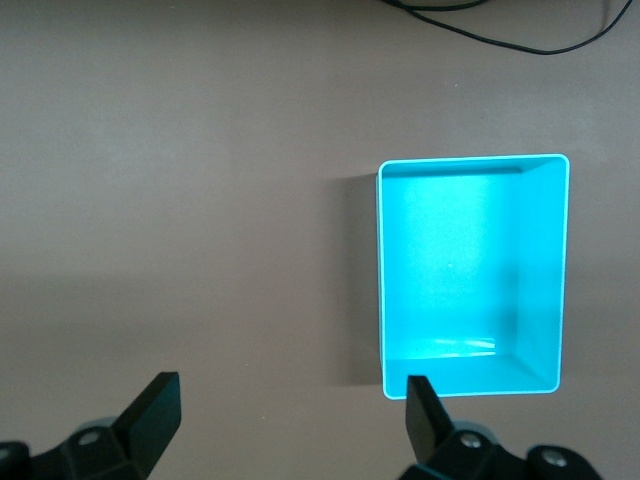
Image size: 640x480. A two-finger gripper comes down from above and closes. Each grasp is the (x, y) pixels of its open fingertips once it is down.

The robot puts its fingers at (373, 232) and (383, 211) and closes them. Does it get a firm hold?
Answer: No

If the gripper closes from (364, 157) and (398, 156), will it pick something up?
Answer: No

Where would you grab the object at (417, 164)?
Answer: [[367, 219], [389, 225]]

